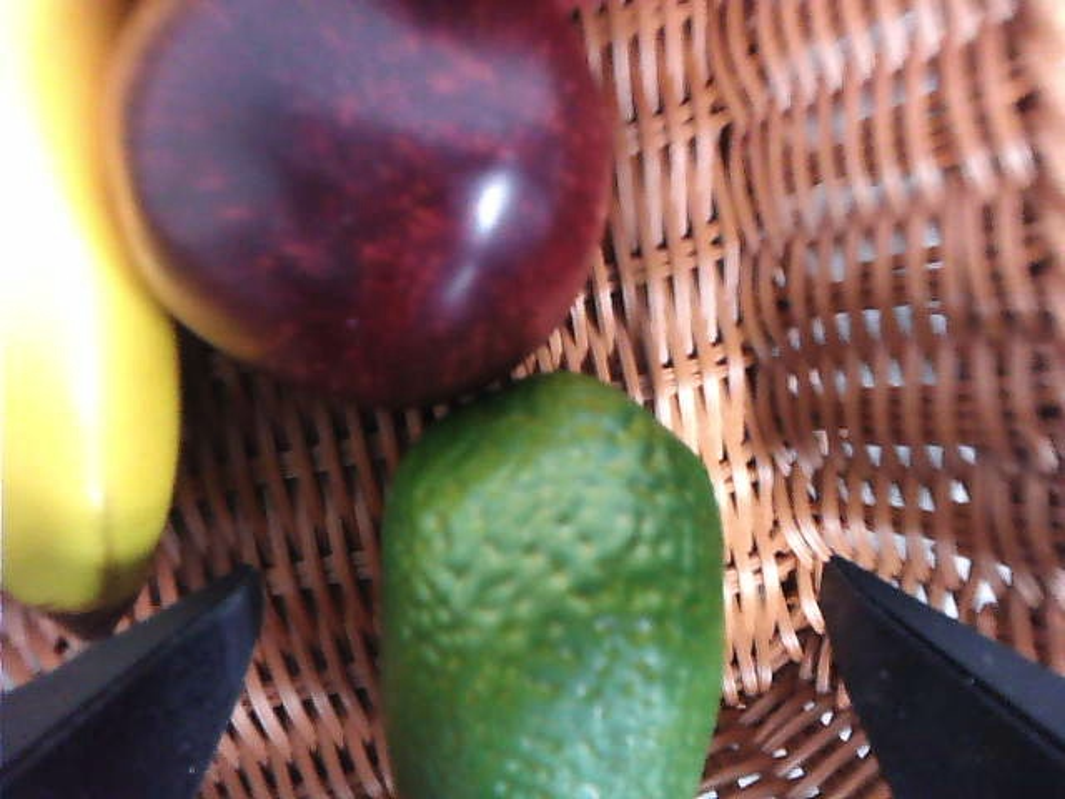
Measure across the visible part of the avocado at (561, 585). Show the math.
Physical span ~ 4.9 cm
Opposite edges: (381, 585), (723, 585)
Span in pixels = 723 - 381 = 342 px
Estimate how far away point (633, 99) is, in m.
0.15
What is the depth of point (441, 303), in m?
0.10
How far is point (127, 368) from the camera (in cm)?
11.3
